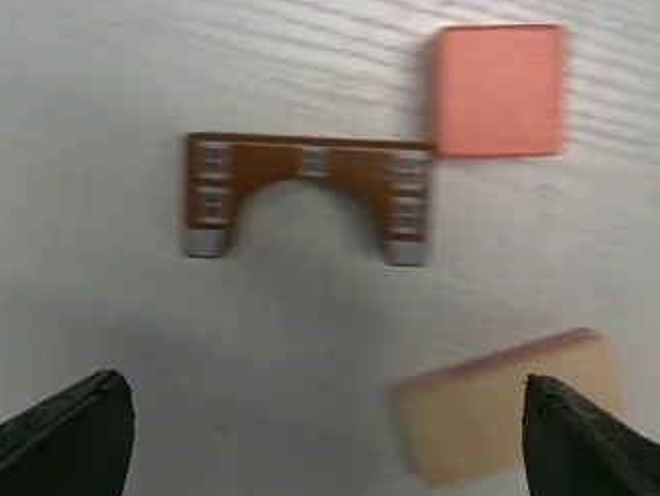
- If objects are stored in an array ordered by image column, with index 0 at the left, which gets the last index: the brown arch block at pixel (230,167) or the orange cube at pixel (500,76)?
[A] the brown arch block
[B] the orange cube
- B
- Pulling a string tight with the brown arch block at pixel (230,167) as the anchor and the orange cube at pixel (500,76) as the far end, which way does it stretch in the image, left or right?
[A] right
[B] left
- A
